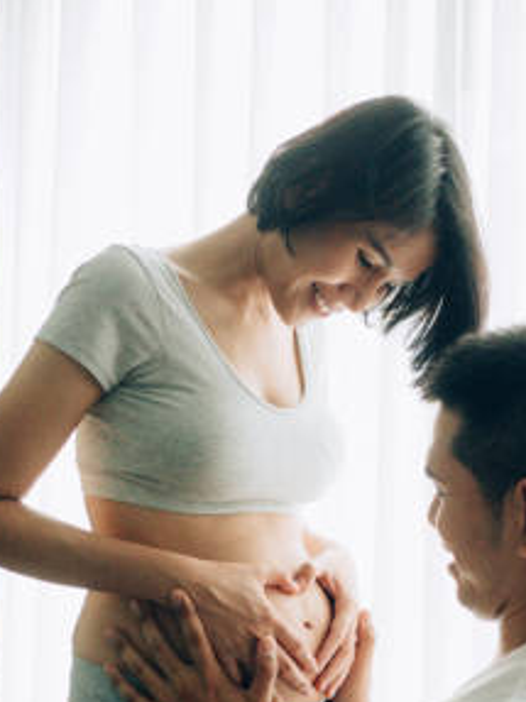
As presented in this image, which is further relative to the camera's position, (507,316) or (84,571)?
(507,316)

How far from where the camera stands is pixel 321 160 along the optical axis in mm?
1260

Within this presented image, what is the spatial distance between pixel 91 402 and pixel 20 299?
2.95 feet

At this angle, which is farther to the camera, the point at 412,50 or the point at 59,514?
the point at 59,514

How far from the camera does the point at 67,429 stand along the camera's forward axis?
4.00ft

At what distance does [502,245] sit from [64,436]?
2.27ft

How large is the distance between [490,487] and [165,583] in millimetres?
408

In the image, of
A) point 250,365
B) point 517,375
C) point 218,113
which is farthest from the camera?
point 218,113

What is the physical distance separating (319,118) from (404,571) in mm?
706

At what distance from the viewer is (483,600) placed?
3.09ft

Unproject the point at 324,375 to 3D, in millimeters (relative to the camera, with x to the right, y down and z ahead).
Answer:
(78, 32, 1433)

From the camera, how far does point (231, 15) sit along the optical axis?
1890mm

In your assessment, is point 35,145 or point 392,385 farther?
point 35,145

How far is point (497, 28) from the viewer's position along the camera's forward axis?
1.57 meters

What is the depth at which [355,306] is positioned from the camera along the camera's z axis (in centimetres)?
137

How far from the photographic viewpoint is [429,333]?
1.45 metres

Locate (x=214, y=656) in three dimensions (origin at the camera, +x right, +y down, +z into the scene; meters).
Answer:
(-0.05, 0.31, 1.12)

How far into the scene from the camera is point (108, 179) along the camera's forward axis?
2022 millimetres

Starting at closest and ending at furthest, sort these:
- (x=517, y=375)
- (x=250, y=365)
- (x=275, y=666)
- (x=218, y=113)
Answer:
(x=517, y=375) < (x=275, y=666) < (x=250, y=365) < (x=218, y=113)

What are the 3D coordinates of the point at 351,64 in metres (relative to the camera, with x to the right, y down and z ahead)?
(0.13, -0.43, 1.73)

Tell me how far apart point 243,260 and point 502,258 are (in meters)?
0.43

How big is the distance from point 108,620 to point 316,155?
56cm

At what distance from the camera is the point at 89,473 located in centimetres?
131
